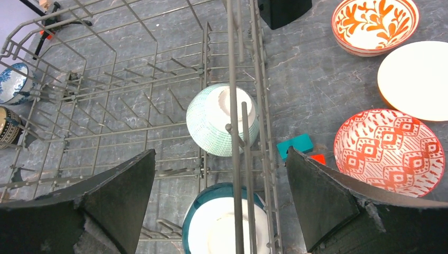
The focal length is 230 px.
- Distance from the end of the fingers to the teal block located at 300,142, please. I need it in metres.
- 0.229 m
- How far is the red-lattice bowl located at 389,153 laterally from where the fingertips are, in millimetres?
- 235 mm to the right
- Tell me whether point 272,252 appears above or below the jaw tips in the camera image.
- below
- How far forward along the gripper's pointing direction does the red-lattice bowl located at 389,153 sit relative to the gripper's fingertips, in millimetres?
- 91 mm
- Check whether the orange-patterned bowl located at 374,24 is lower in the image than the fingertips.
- nope
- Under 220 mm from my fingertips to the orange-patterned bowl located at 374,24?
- nope
